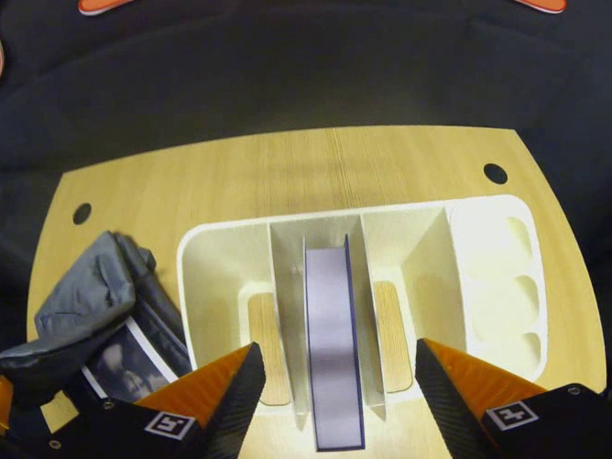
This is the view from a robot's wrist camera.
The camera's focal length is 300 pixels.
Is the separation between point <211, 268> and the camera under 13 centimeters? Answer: Nope
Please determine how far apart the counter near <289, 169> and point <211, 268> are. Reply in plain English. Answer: A string stretched from the counter near <289, 169> to point <211, 268> would measure 29.8 centimeters.
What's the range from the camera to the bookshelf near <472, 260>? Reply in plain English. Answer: The bookshelf near <472, 260> lies at roughly 24.8 centimeters from the camera.
